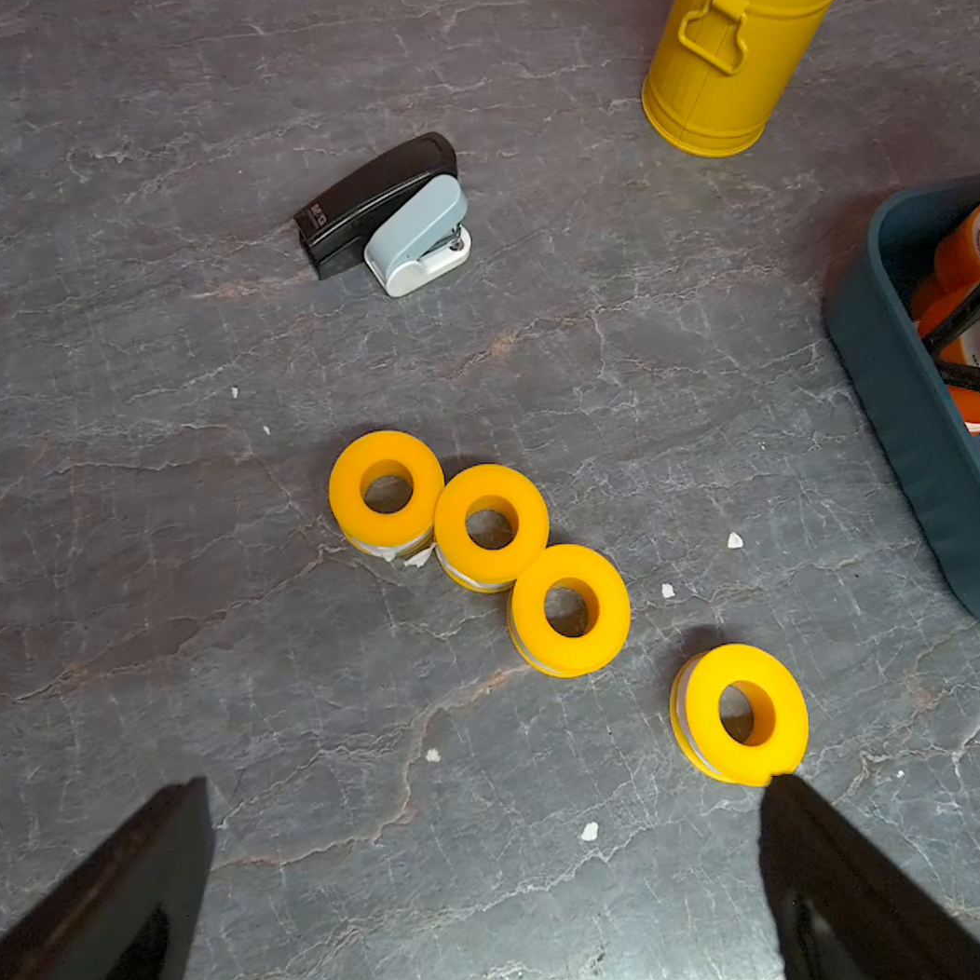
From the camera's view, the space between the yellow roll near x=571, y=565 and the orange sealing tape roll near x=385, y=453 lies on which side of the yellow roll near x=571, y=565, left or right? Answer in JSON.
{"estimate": "left"}
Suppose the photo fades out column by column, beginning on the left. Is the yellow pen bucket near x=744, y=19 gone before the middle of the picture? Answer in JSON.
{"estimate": "no"}
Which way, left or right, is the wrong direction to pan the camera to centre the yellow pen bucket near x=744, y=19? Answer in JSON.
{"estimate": "left"}
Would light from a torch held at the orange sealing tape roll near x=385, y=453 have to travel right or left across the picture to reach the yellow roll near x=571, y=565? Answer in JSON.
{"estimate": "right"}
